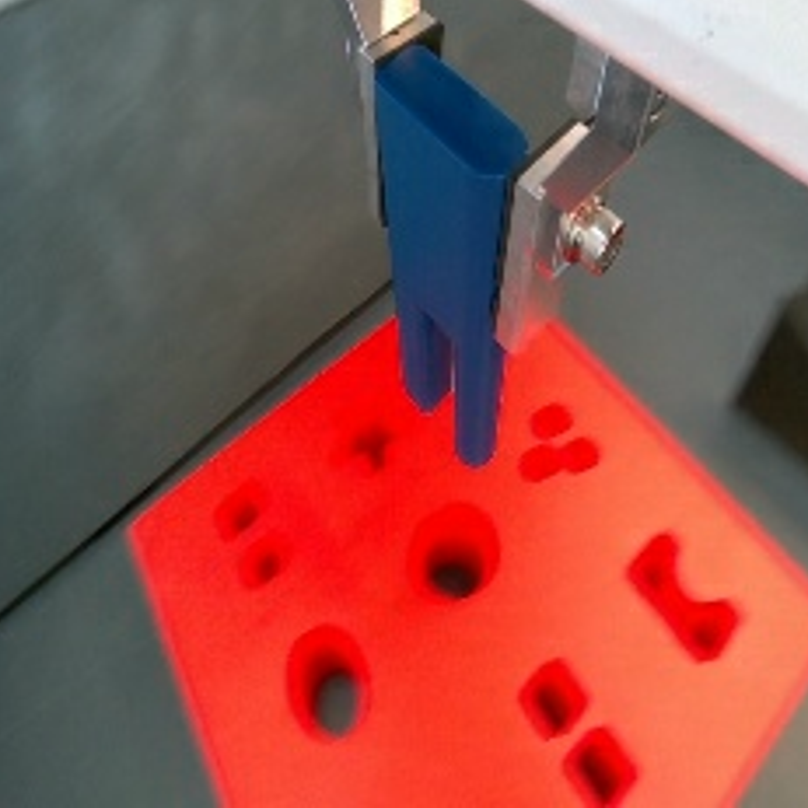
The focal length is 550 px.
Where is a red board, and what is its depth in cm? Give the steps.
Location: (578, 617)
Edge pixels: (141, 566), (792, 566)
Size in the image = 792 - 141 = 651 px
Actual size ≈ 29.7 cm
Distance from the camera = focal length · actual size / size in the image = 550 · 29.7 / 651 = 25.1 cm
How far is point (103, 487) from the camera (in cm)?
31.5
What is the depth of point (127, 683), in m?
0.278
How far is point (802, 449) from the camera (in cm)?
31.9
